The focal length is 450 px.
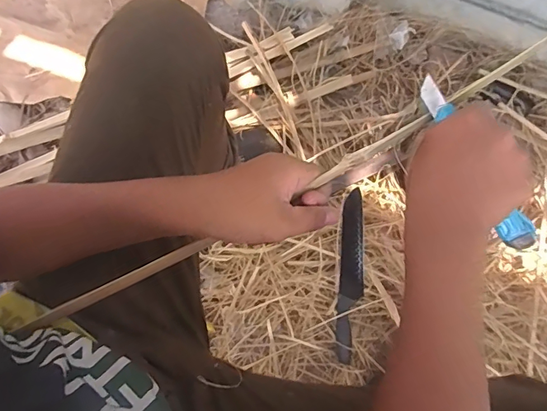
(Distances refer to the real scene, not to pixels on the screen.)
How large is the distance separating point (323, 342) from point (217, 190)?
20.55 inches

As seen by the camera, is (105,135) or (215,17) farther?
(215,17)

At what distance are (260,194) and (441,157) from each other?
14.4cm

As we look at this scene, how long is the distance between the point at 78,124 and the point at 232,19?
2.302ft

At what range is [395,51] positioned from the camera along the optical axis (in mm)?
1018

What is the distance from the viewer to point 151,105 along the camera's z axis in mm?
433

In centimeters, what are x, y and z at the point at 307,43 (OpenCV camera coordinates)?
(7.7, -36.3, 100.3)

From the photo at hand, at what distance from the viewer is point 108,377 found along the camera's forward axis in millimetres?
364

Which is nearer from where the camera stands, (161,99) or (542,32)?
(161,99)

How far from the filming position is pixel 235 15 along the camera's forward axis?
1.03 meters

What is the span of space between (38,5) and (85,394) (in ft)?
3.33

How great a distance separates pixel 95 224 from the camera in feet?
1.22

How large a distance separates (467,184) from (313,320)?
520mm

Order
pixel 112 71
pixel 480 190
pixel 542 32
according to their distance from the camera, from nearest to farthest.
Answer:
pixel 480 190, pixel 112 71, pixel 542 32

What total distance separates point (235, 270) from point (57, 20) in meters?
0.73

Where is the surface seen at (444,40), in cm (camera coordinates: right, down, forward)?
(38.0, -36.7, 99.0)

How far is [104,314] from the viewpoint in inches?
17.26

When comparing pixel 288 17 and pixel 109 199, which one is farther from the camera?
pixel 288 17

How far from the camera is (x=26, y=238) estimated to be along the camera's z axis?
37.5 cm

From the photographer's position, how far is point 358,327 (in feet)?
2.67

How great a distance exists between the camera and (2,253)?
1.243 feet

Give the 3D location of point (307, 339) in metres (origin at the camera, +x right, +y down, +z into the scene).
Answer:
(0.060, 0.236, 0.787)

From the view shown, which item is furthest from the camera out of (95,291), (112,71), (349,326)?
(349,326)
